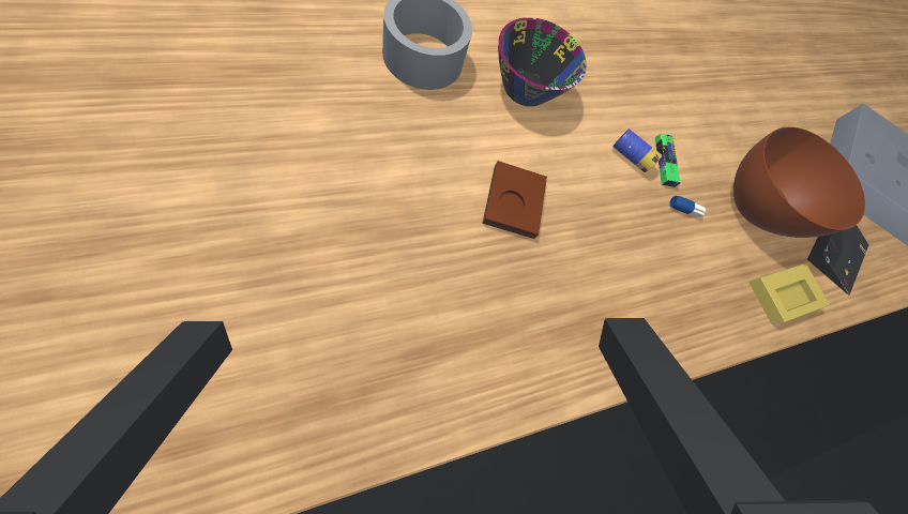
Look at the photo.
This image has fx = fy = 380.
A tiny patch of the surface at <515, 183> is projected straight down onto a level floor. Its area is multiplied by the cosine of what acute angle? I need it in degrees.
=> 0 deg
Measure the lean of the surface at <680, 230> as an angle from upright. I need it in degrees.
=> 90 deg
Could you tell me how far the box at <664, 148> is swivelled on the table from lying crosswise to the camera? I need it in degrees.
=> 86 deg
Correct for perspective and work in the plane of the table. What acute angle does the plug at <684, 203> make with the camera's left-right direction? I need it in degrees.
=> 17 deg
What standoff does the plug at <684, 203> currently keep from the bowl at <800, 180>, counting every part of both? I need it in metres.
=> 0.04 metres
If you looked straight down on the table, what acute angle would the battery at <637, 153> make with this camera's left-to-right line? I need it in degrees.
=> 40 deg
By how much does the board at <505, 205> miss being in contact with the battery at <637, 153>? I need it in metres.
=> 0.11 metres
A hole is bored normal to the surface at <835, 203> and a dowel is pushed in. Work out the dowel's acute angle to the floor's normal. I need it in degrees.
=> 76 deg
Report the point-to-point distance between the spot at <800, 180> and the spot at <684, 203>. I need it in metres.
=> 0.18 metres
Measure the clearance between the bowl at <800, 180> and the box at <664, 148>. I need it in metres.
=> 0.06 metres
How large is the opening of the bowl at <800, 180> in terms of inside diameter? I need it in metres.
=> 0.13 metres
